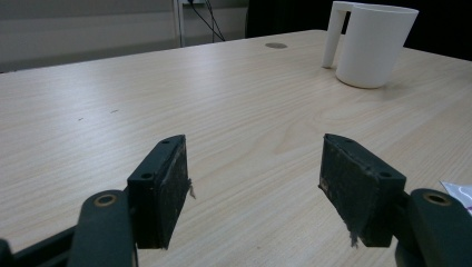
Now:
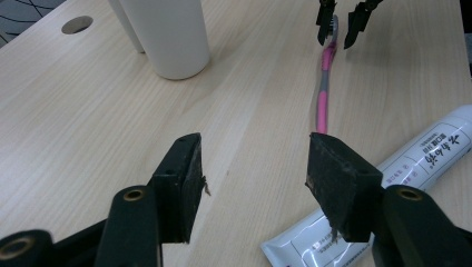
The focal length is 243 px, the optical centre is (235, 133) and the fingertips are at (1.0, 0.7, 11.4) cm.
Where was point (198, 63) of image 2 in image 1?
[377, 81]
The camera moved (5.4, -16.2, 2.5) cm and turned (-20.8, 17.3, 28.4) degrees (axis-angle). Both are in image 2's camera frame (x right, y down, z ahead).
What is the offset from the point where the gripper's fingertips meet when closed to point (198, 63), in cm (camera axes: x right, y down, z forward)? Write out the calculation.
In image 1: (377, 81)
Lens distortion: small
Corrected for the turn = (377, 81) rotated by (20.8, -17.3, -28.4) degrees = (245, -62)
Parallax in y = -62 - 63 = -125 px
Pixels from centre = -62 - 133 = -195 px
Depth = (focal length * move down - pixels from centre * move ahead) / parallax = (243 * (-16.2) - (-195) * 2.5) / (-125) = (-3936.6 - (-487.5)) / (-125) = -3449.1 / (-125) = 27.6 cm
Right of the camera = (x - centre x) * depth / focal length = (198 - 235) * 27.6 / 243 = -4.2 cm
Down from the camera = (y - centre y) * depth / focal length = (63 - 133) * 27.6 / 243 = -8.0 cm
From the fingertips = (right, down, depth) - fingertips = (-4.2, -8.0, 27.6) - (1.0, 0.7, 11.4) = (-5.2, -8.7, 16.2) cm
If I closed now, would that point be between the fingertips? no
